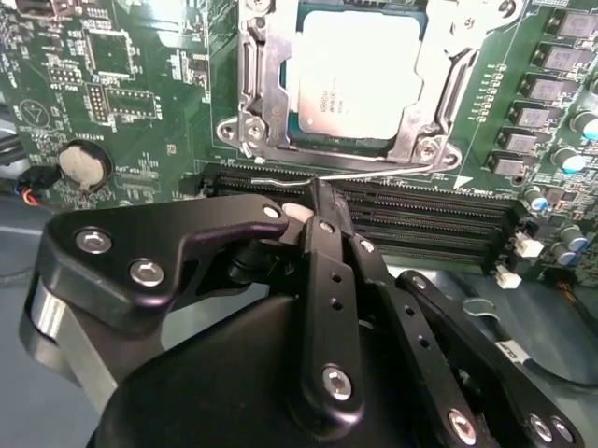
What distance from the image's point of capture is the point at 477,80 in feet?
0.45

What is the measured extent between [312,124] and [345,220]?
40 millimetres

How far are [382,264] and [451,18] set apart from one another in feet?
0.28

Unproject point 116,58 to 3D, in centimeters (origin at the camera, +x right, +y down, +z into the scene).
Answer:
(-7.1, -6.4, 14.3)

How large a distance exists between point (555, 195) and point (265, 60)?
0.14m

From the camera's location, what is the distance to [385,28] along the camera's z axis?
122 mm

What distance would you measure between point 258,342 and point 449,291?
0.478 feet

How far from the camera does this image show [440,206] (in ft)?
0.56

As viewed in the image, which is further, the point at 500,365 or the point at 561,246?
the point at 561,246

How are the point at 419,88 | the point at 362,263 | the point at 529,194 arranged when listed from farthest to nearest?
the point at 529,194 → the point at 419,88 → the point at 362,263

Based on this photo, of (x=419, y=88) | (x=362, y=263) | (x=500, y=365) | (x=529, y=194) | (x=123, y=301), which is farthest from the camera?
(x=529, y=194)

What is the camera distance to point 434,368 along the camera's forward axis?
7.7 cm

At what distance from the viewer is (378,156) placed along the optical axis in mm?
155

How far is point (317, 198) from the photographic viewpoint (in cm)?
14.0

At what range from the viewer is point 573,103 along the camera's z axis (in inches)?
5.48

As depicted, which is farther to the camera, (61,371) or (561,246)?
(561,246)

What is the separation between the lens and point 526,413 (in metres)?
0.08

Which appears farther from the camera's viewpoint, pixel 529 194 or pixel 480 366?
pixel 529 194

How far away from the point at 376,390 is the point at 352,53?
0.350ft

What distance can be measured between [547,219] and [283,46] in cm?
14.2

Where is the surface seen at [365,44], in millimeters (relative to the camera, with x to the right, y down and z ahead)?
(23, -61, 125)

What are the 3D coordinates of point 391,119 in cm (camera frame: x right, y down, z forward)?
(3.6, -3.9, 14.1)

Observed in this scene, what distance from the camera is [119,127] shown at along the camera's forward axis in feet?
0.53
